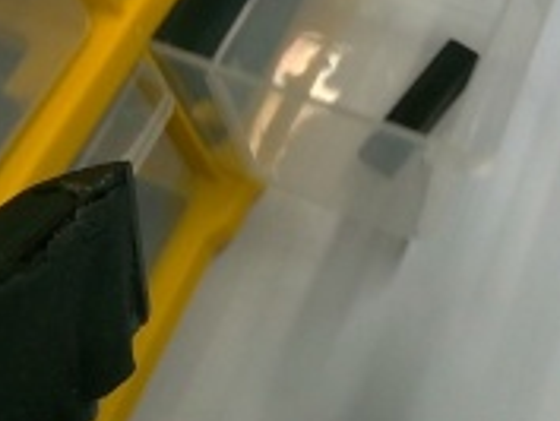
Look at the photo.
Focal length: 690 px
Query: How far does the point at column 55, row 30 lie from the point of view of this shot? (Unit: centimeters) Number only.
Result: 16.8
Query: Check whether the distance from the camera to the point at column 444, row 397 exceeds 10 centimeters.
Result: yep
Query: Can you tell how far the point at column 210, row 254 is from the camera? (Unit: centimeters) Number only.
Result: 26.6
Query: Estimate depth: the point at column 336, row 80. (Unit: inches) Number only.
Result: 11.7
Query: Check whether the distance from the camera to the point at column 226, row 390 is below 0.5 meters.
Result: yep
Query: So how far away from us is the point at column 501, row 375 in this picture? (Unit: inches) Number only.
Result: 9.6
